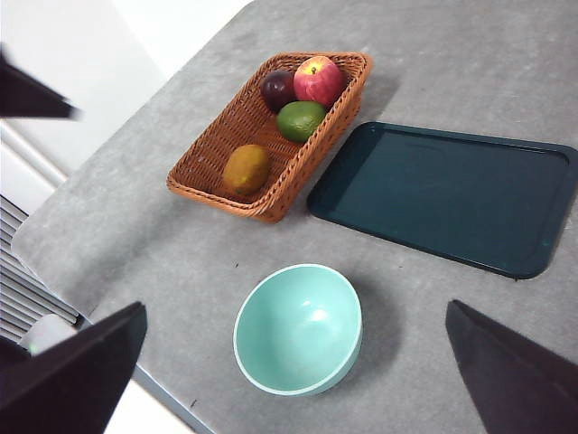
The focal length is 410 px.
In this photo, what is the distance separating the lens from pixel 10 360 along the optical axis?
0.486 m

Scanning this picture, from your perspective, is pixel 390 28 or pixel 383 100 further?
pixel 390 28

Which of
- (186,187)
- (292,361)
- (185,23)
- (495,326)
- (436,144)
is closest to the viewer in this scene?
(495,326)

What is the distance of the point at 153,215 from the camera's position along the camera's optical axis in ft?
2.029

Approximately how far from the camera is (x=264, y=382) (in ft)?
1.121

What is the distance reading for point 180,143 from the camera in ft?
2.348

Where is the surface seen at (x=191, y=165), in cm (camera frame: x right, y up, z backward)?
(-14.8, 7.0, -57.3)

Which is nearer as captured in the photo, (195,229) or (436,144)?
(436,144)

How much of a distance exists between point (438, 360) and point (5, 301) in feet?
4.845

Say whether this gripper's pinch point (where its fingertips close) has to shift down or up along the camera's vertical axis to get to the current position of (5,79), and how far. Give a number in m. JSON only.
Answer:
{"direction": "up", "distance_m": 0.129}

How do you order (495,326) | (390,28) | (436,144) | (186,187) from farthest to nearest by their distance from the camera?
(390,28) > (186,187) > (436,144) > (495,326)

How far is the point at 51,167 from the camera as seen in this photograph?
135.1 centimetres

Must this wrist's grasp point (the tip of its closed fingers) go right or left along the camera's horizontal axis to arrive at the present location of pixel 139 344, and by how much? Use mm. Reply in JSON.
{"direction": "left", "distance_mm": 47}

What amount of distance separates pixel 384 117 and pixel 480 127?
0.126 meters

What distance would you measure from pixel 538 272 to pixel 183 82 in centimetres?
74.2

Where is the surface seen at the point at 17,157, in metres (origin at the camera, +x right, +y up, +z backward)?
(-0.864, 0.180, -1.268)

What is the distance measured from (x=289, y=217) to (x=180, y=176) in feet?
0.554

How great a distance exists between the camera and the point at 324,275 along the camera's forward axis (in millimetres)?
386

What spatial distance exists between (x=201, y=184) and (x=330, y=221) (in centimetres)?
20.8

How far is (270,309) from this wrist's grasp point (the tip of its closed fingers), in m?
0.285

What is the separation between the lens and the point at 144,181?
2.239 ft

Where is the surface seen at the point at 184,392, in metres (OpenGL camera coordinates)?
(-0.114, -0.181, -0.418)

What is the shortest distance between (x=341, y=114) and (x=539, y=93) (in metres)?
0.235

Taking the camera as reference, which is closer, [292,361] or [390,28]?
[292,361]

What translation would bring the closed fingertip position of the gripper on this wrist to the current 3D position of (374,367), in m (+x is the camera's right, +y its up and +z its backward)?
(0.069, -0.106, -0.243)

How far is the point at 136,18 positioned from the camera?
52.49 inches

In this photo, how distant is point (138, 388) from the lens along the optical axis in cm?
44.5
